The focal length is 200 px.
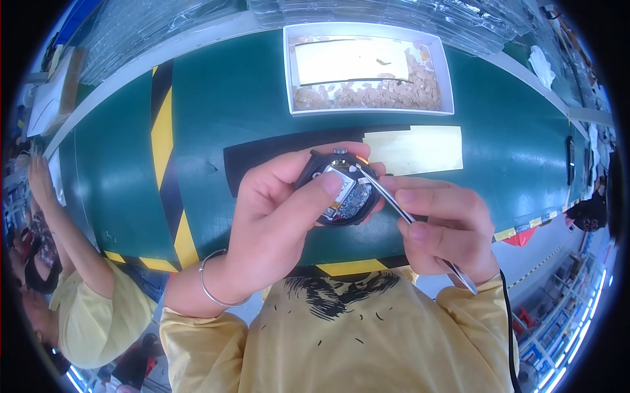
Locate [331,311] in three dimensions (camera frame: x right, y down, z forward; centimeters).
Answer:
(2.1, 14.2, 22.1)

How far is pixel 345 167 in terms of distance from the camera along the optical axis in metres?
0.120

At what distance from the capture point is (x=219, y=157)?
0.201m

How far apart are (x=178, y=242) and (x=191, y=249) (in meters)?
0.024

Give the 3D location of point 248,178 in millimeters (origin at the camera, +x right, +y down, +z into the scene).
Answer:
(-43, -12, 128)

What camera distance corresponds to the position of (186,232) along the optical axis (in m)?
0.224

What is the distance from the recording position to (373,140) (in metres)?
0.199

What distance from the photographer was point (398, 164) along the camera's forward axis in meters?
0.207

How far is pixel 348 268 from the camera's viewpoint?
0.239m

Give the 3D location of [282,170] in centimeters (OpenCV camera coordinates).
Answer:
(-2.0, -1.7, 12.4)

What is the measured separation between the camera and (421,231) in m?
0.100

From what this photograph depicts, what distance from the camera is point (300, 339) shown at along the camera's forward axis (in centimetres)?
18.2

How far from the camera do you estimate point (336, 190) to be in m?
0.115
